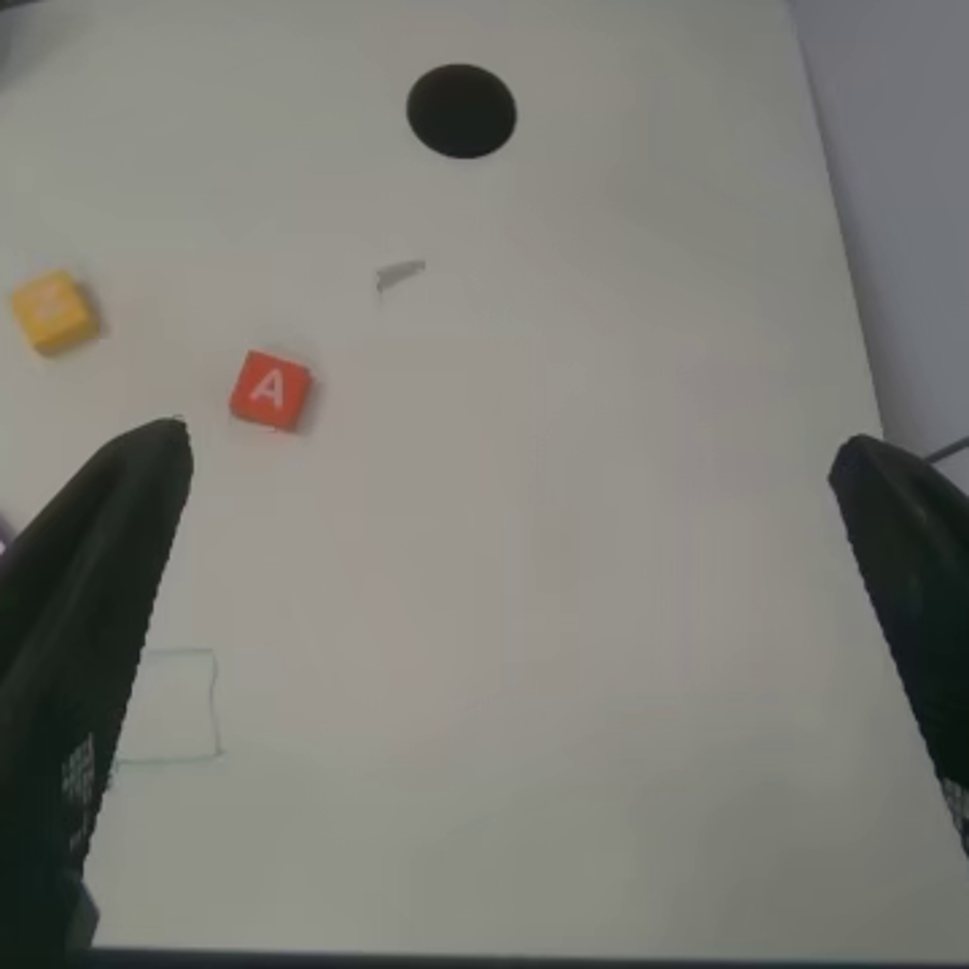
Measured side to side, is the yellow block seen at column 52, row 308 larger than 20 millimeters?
Yes.

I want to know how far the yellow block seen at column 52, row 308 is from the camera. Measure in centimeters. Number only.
40.5

